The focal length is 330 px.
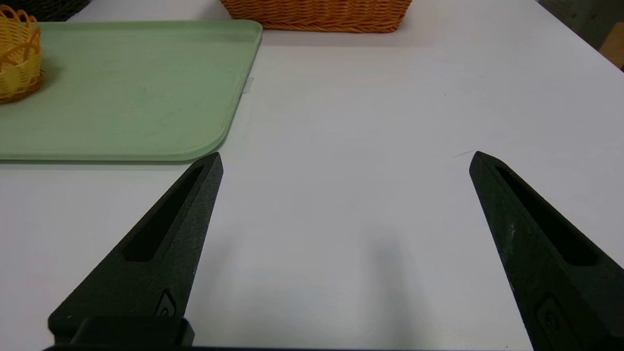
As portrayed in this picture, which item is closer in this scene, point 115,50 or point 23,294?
point 23,294

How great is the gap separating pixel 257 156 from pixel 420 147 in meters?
0.136

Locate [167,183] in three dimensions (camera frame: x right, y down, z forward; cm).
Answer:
(-11.1, 0.6, 25.2)

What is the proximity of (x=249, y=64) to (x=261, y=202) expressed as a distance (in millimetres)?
196

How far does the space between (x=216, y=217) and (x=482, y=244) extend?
0.178 metres

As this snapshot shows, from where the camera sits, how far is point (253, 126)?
29.8 cm

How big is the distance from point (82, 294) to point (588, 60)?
487 mm

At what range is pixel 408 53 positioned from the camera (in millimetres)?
385

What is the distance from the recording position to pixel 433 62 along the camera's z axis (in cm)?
36.7

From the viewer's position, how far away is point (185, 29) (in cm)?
44.0

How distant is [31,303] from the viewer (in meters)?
0.190

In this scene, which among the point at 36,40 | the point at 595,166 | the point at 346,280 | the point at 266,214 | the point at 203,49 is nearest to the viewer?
the point at 346,280

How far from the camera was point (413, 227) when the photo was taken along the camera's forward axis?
21.5 centimetres

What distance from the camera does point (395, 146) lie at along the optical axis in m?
0.272

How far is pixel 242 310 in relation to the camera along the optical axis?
182 mm

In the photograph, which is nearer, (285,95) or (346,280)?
(346,280)

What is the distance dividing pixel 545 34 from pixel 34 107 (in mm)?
593

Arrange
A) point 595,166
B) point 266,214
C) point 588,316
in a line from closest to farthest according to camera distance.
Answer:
point 588,316
point 266,214
point 595,166

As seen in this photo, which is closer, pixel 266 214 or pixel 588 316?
pixel 588 316

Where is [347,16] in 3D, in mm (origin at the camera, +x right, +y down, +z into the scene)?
(45, -200, 408)

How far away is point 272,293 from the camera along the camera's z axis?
188 millimetres

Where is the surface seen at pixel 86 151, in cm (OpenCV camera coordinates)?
(-19.2, -2.0, 27.9)

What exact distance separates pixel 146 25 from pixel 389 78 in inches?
13.37
